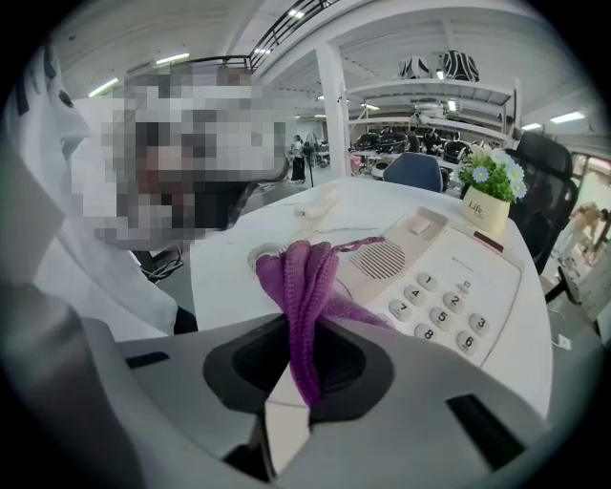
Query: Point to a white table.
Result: [239, 247]
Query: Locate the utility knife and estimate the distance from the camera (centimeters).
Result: I can't tell, because I don't see any utility knife.
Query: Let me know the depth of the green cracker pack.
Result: There isn't a green cracker pack in this view.
